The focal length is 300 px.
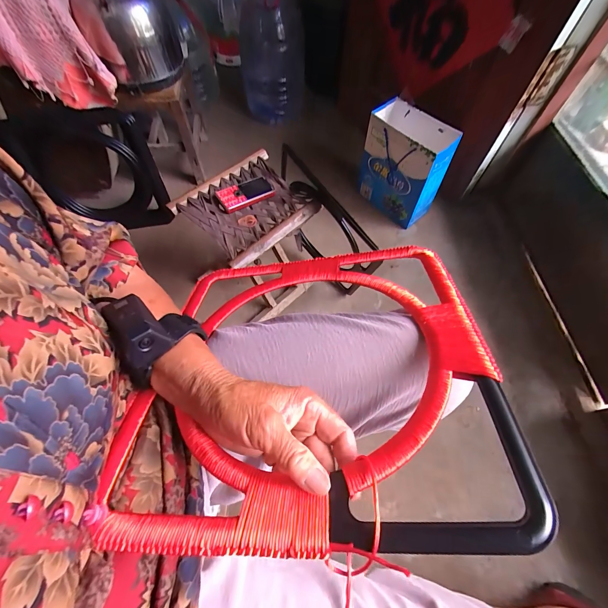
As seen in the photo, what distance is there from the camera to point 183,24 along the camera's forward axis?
3.556ft

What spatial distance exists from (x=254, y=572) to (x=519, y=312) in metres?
0.89

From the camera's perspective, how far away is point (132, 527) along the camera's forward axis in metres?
0.21

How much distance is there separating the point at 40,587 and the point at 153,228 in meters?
1.08

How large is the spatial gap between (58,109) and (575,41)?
4.023 ft

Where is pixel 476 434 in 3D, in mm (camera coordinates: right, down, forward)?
(407, 309, 720)

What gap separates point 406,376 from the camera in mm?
289

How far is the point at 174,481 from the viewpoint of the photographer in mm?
260

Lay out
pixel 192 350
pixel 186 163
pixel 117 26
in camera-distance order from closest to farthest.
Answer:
pixel 192 350 < pixel 117 26 < pixel 186 163

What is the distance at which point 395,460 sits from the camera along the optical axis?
0.725 ft

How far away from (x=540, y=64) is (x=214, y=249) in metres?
0.99

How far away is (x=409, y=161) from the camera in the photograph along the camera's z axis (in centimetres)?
85.7

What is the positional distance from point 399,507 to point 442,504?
0.312 feet

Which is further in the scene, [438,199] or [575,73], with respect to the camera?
[438,199]

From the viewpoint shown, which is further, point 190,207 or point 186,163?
point 186,163

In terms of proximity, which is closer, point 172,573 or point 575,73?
point 172,573

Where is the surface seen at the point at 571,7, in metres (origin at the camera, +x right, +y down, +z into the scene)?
(0.519, -0.577, 0.592)

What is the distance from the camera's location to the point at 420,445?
224mm

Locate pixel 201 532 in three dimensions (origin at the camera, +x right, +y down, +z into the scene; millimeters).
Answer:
(-70, 156, 208)

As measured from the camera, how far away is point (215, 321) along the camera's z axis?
14.45 inches

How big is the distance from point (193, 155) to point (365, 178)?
23.35 inches

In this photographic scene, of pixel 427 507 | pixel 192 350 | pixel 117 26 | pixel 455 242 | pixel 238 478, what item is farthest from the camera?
pixel 455 242

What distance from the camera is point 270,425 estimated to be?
22.1 cm
